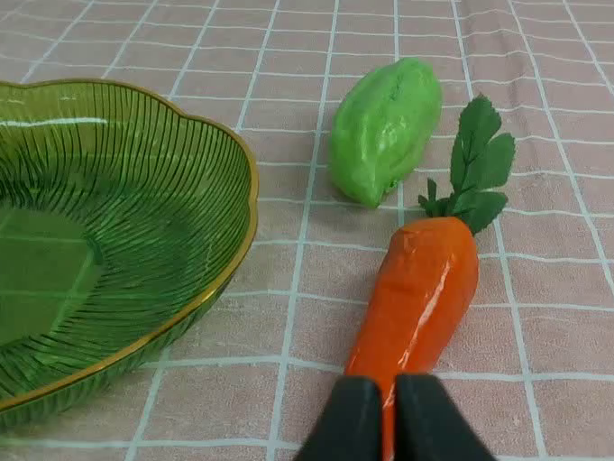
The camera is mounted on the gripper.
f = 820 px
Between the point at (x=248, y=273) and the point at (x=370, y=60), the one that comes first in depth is the point at (x=248, y=273).
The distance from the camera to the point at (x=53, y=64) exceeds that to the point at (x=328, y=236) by 15.9 cm.
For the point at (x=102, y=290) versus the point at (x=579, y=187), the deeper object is the point at (x=579, y=187).
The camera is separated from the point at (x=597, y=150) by 45.2 cm.
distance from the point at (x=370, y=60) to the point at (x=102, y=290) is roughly 27.3 cm
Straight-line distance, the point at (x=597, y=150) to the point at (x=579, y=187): 4.2 cm.
